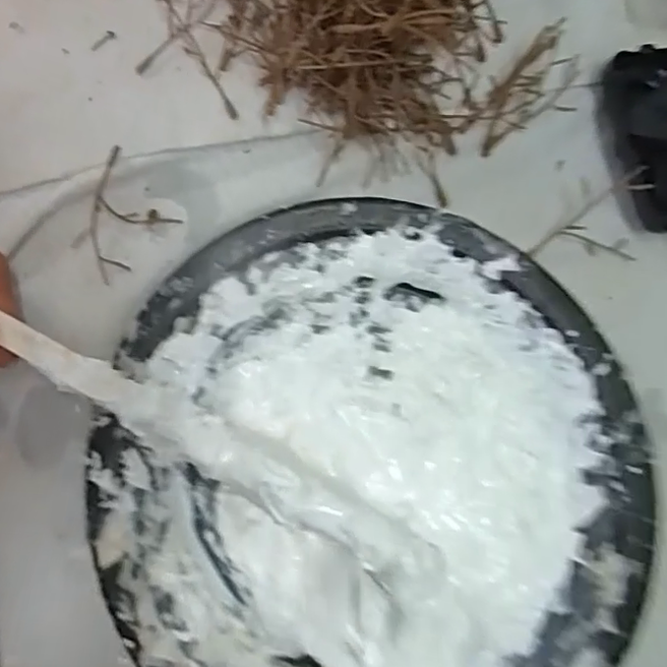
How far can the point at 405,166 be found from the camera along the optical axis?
35.1 cm

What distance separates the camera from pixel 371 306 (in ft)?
1.092

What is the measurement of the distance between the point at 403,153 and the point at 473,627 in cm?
24.3

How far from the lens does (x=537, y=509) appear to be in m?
0.327

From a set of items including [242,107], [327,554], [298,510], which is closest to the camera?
[298,510]

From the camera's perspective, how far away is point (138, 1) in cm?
34.7

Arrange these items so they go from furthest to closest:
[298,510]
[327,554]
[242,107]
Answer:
[242,107] → [327,554] → [298,510]

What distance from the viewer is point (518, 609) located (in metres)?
0.322

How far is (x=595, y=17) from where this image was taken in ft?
1.250

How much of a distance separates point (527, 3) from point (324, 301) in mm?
239

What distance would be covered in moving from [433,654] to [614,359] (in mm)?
167

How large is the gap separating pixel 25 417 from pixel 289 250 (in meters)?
0.178

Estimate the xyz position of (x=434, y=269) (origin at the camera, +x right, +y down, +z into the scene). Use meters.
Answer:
(0.051, -0.037, 0.323)

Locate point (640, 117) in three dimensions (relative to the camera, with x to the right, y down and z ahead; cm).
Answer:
(18.2, -13.4, 37.1)

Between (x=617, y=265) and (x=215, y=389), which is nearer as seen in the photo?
(x=215, y=389)

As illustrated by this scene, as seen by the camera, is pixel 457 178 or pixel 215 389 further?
pixel 457 178

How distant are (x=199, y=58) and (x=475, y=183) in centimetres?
19.0

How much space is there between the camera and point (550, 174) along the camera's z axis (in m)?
0.375

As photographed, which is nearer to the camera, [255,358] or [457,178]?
[255,358]

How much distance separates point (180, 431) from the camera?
10.70 inches

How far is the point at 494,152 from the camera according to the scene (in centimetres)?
36.4

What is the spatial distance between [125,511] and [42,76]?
264 mm

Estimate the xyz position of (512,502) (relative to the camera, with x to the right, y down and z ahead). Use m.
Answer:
(0.083, 0.077, 0.328)
